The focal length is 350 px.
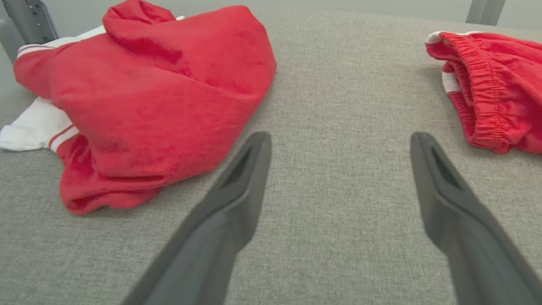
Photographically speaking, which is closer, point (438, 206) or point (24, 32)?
point (438, 206)

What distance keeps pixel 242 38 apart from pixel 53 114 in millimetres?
153

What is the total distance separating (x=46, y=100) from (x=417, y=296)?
308 mm

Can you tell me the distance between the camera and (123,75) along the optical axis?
0.244m

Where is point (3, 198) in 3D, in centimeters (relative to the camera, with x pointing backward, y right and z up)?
(-23.7, -16.1, -2.7)

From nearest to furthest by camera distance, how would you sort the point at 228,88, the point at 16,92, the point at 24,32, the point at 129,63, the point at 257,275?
the point at 257,275 → the point at 228,88 → the point at 129,63 → the point at 16,92 → the point at 24,32

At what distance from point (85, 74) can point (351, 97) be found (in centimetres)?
19.1

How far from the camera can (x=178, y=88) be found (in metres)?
0.222

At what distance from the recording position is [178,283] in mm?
68

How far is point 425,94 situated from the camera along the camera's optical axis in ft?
0.926

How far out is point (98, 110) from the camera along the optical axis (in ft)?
0.666

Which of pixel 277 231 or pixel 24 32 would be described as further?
pixel 24 32

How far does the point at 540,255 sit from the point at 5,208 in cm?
31.5

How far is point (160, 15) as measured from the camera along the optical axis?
32.9 centimetres

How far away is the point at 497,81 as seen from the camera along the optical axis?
212mm

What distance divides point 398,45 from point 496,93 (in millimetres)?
161

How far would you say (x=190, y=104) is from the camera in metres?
0.221

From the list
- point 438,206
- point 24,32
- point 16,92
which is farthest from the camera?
point 24,32

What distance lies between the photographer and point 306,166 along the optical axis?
234 mm

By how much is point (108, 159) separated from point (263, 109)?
4.55 inches

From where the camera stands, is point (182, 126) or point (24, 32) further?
point (24, 32)

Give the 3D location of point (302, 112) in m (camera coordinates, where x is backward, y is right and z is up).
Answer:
(-0.272, 0.025, 0.032)

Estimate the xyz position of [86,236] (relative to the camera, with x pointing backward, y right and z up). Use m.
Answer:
(-0.212, -0.100, -0.046)
